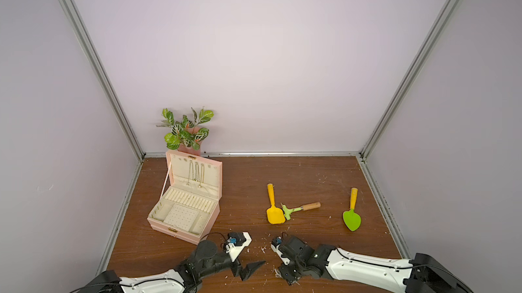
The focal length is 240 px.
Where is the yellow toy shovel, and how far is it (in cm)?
(275, 215), 99.8 cm
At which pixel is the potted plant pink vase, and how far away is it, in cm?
(186, 136), 90.6 cm
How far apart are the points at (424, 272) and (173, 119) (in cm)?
90.6
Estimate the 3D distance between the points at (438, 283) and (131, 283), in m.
0.62
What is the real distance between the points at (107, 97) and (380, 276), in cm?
110.3
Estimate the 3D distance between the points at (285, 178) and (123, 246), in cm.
76.1
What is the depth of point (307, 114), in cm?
108.9
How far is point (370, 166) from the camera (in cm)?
124.7
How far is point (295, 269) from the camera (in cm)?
71.9
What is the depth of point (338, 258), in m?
0.58
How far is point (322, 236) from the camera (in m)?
0.95
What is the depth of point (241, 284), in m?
0.83
